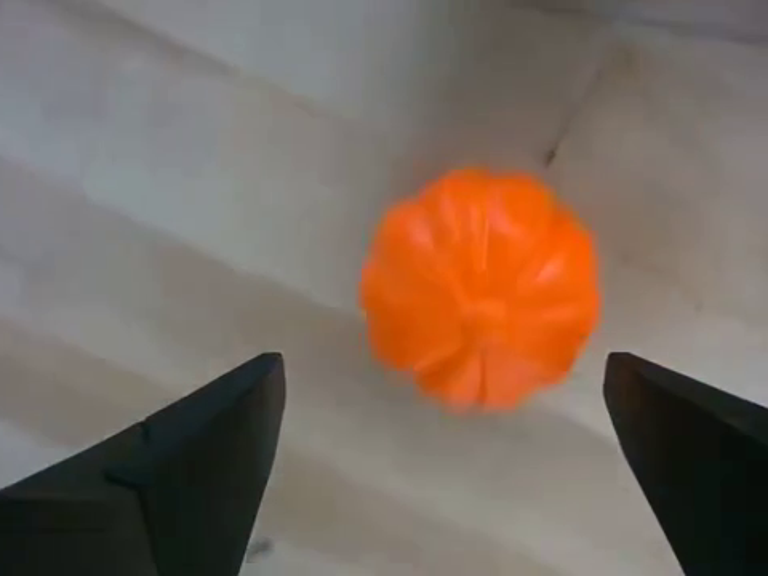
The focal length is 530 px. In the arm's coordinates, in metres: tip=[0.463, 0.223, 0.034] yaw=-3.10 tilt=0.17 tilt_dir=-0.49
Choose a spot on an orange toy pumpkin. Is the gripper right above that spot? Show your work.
Orange toy pumpkin: at (479, 290)
Going straight down, the gripper lands at: (461, 375)
Offset right in the image ≈ 0.003 m
Offset up in the image ≈ 0.019 m
Image right, in the arm's axes = (cos(yaw), sin(yaw)) = (cos(-3.10), sin(-3.10)) = (-0.999, -0.042)
Image up, in the arm's axes = (-sin(yaw), cos(yaw)) = (0.042, -0.999)
Move = offset right × image right + offset up × image up = 0.003 × (-0.999, -0.042) + 0.019 × (0.042, -0.999) = (-0.002, -0.019) m
Target = tip + move = (0.463, 0.223) + (-0.002, -0.019) = (0.461, 0.204) m
Distance to move = √((-0.002)² + (-0.019)²) = 0.019 m
Lined up (within 0.02 m)? 0.019 < 0.02, so yes
